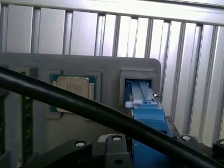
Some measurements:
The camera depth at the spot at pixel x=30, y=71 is 9.8 inches.
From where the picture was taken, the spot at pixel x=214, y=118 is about 10.7 inches away.
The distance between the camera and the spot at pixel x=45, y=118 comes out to 10.9 inches.
